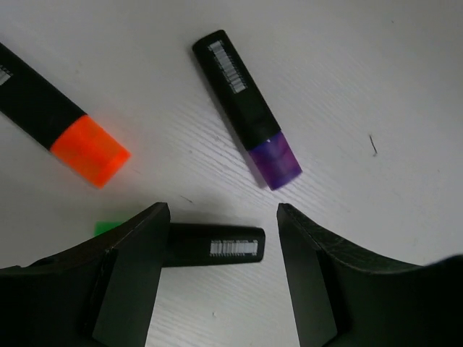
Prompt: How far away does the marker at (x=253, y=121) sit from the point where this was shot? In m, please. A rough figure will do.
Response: 0.18

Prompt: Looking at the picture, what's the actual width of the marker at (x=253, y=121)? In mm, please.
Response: 25

